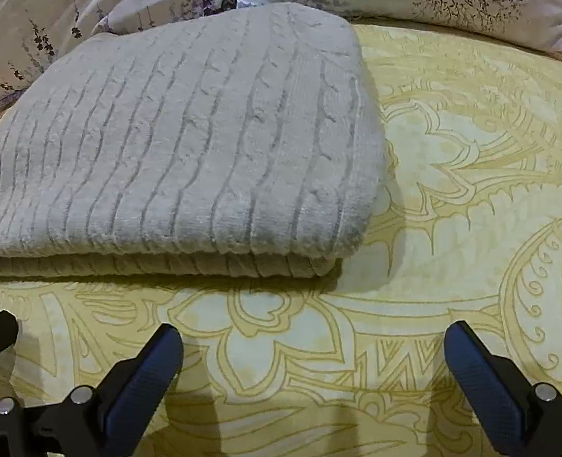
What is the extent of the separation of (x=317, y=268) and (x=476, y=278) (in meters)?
0.071

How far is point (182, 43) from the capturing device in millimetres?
160

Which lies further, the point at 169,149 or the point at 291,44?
the point at 291,44

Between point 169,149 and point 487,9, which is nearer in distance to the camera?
point 169,149

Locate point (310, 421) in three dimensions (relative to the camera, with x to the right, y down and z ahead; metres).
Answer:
(0.009, 0.067, 0.096)

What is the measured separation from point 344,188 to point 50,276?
155 mm

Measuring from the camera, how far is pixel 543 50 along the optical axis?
235 mm

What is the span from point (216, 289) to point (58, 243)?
0.074 metres

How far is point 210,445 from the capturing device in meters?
0.094

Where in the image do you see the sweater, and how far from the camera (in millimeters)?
(181,143), 123 millimeters

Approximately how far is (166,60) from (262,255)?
0.391ft

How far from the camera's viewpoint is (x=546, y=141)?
0.530ft

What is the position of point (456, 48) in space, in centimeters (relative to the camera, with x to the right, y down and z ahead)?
(16.0, -17.4, 23.4)

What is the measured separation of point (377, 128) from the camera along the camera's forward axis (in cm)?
11.5

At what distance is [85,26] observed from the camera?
0.835 feet

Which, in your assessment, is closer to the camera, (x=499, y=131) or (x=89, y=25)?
(x=499, y=131)

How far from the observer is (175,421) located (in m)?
0.099

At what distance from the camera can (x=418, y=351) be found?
10.5cm
